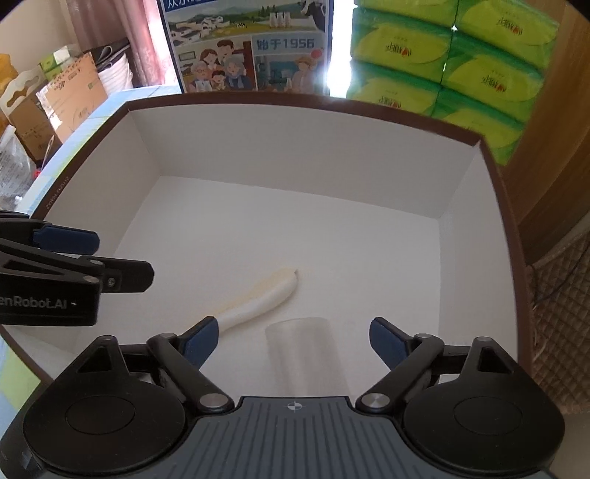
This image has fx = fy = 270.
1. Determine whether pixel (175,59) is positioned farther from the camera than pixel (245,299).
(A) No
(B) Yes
(B)
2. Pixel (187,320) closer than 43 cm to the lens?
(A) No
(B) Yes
(B)
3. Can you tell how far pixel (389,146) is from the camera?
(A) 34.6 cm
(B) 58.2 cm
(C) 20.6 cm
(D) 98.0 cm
(C)
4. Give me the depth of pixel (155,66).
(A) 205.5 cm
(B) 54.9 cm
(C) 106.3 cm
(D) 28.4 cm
(C)
